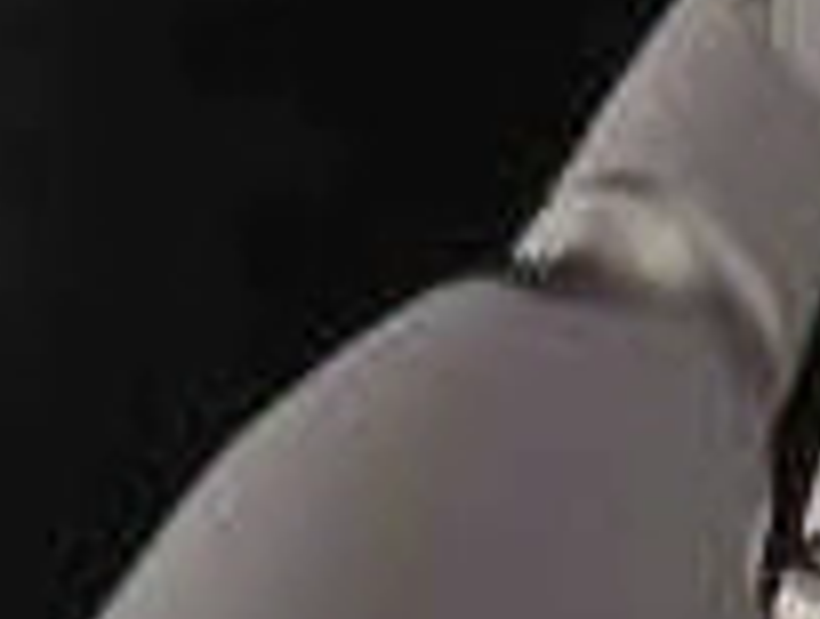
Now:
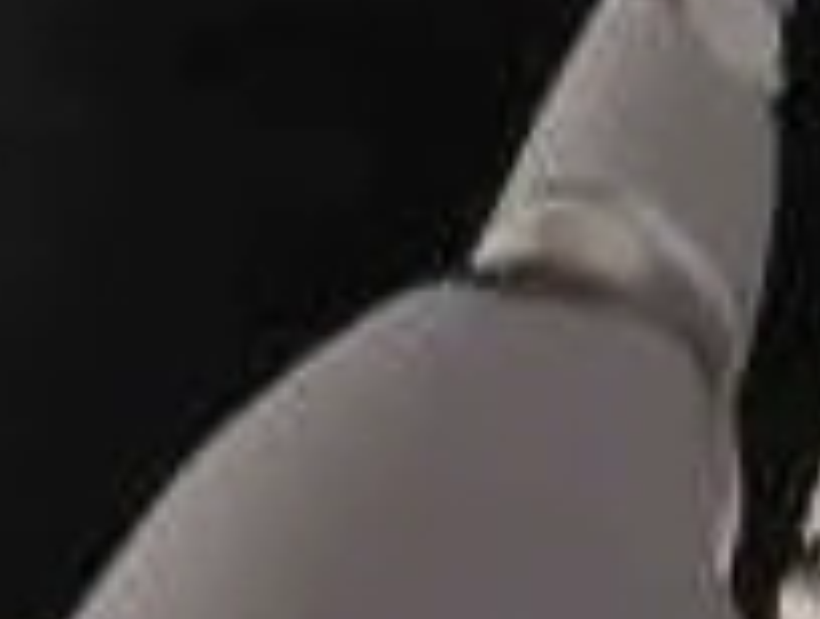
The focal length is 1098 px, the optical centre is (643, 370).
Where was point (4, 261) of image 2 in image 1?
out of view
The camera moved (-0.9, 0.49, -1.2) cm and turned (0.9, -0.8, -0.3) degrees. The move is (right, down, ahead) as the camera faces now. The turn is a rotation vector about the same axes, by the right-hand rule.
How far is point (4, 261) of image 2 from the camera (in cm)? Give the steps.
In image 1: out of view, so can't triangulate
Estimated depth: about 93.0 cm
